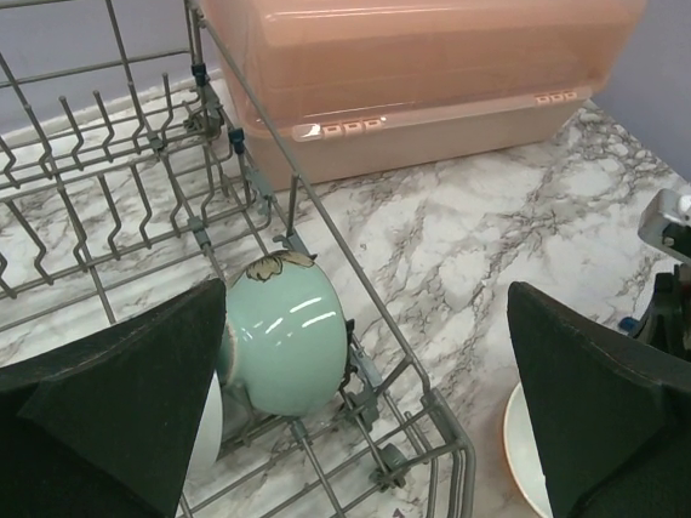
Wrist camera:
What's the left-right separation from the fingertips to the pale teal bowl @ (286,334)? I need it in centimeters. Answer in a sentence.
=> The lateral shift required before the jaws line up with the pale teal bowl @ (286,334) is 6 cm left.
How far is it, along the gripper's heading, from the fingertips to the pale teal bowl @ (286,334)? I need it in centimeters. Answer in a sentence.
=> Depth-wise, along the approach, the pale teal bowl @ (286,334) lies in front of the fingers by 6 cm.
